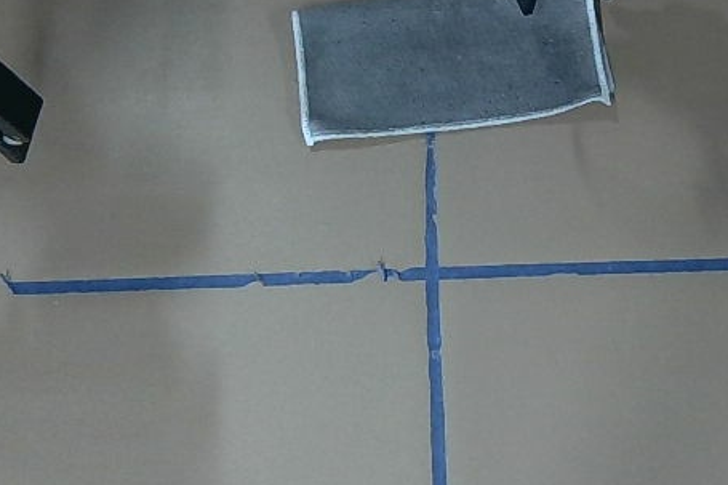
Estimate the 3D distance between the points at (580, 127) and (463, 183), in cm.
10.4
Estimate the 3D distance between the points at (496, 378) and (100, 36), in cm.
42.8
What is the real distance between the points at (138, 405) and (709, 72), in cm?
51.1
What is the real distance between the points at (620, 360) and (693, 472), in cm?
9.3
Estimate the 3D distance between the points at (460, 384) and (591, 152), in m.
0.212
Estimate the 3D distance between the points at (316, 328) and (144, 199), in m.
0.170
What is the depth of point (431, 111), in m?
0.881
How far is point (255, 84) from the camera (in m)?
0.890
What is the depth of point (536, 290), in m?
0.833
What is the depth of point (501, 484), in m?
0.777
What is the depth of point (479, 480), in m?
0.773
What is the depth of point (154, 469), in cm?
77.0
